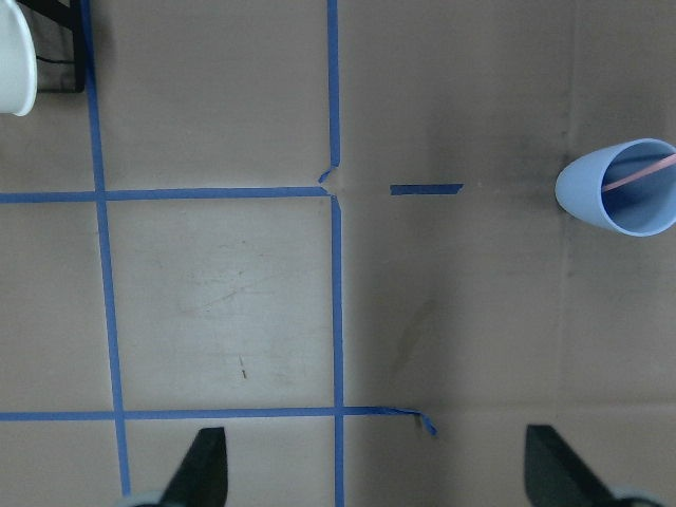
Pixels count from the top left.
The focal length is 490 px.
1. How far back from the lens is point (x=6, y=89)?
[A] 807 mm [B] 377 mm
[B]
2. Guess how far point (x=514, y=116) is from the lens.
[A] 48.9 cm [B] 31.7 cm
[A]
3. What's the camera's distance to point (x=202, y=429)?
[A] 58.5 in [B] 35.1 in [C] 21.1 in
[C]
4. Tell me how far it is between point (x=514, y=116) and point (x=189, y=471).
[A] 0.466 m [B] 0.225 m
[A]
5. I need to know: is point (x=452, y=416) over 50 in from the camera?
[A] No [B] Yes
[A]
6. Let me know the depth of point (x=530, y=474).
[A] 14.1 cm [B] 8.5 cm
[A]
